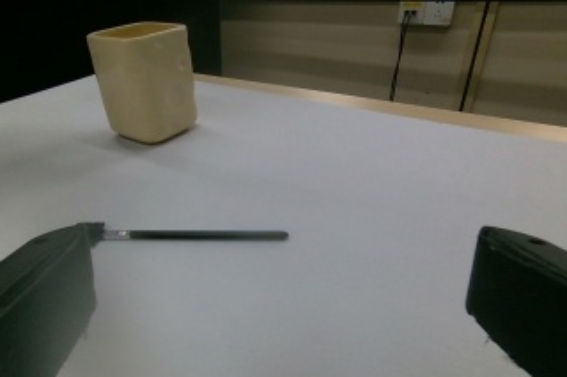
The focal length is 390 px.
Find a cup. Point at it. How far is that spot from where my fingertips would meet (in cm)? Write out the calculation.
Where the fingertips would meet: pixel (274, 241), depth: about 11.2 cm
Cup: pixel (142, 82), depth: about 37.6 cm
Forward = object depth - fingertip depth = 37.6 - 11.2 = 26.4 cm
Right of the fingertips: about -10.8 cm
Down from the fingertips: about -13.7 cm
Straight-line distance = sqrt(forward^2 + right^2 + down^2) = sqrt(26.4^2 + (-10.8)^2 + (-13.7)^2) = 31.6 cm
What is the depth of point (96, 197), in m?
0.336
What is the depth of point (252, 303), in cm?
22.4
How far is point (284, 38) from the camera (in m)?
1.601
